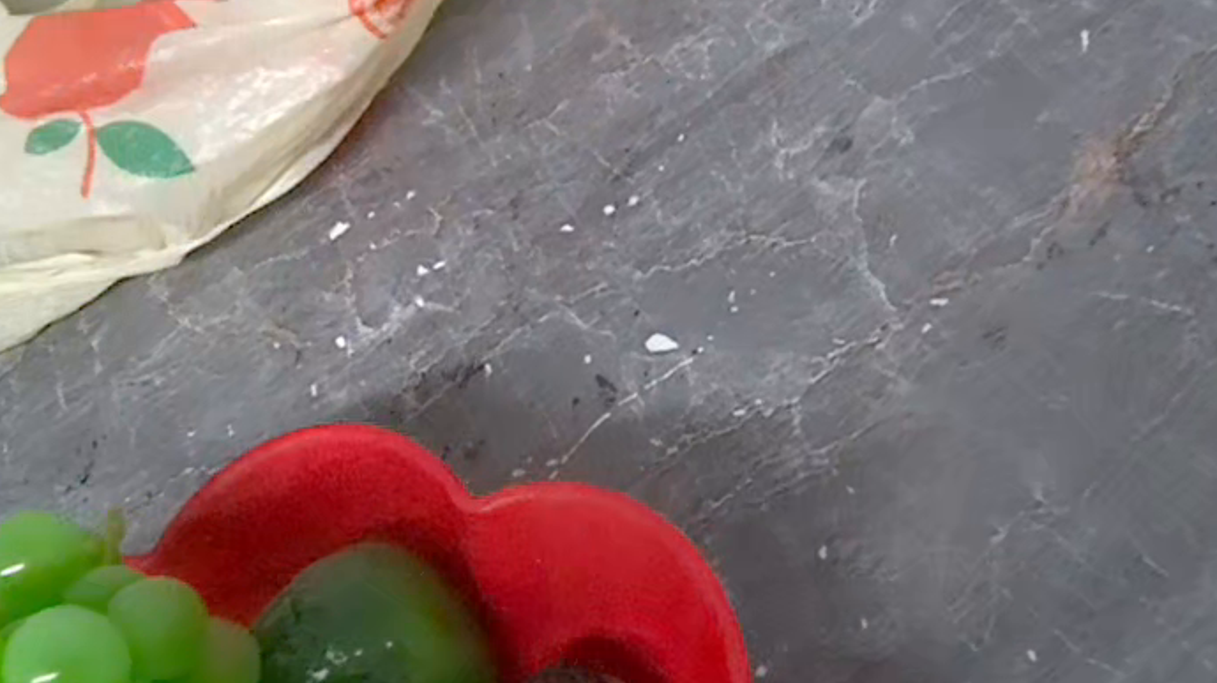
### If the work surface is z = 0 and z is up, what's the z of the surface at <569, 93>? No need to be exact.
~0 millimetres.

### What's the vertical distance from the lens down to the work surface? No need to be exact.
~269 millimetres.

